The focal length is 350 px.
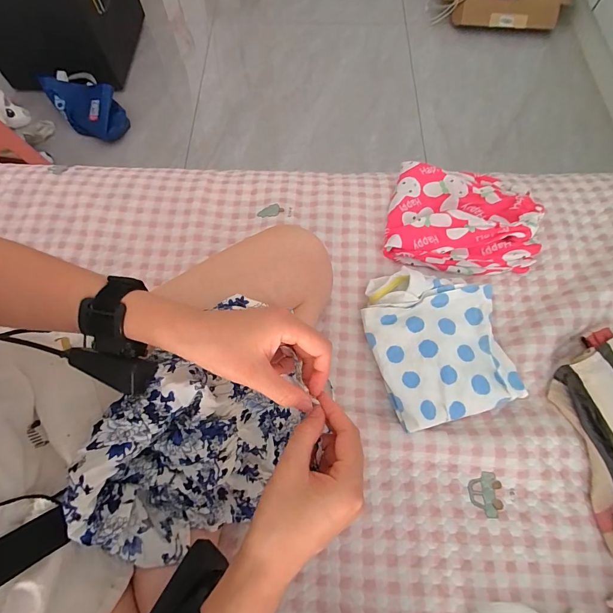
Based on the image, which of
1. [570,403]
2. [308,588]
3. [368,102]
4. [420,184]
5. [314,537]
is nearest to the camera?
[314,537]

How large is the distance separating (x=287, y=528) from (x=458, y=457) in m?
0.268

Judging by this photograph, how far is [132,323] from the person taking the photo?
26.6 centimetres

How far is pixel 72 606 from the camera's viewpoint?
0.284m

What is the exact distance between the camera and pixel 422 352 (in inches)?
17.40

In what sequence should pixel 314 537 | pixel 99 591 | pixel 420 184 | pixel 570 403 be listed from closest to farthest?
pixel 314 537 < pixel 99 591 < pixel 570 403 < pixel 420 184

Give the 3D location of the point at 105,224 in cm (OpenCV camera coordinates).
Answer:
(-31.7, -12.9, 52.9)

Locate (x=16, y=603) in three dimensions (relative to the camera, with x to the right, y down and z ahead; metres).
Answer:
(-0.222, 0.226, 0.264)

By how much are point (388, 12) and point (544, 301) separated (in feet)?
5.153

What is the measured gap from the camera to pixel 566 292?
49.5cm

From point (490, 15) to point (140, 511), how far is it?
199.0 cm

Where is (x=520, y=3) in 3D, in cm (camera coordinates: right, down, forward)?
(87.9, -125.0, 142.0)

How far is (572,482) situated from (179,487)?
1.455 feet

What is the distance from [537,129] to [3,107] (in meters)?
1.741

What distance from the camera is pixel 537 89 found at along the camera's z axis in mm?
1359

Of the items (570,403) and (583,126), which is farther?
(583,126)

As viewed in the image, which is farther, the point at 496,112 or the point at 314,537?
the point at 496,112

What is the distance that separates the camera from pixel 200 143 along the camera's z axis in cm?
122.1

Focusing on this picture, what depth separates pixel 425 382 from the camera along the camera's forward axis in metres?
0.433

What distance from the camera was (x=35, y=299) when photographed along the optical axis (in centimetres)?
26.4

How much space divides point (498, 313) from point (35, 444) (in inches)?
22.45

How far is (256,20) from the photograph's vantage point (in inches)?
60.25

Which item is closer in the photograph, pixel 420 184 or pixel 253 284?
pixel 253 284
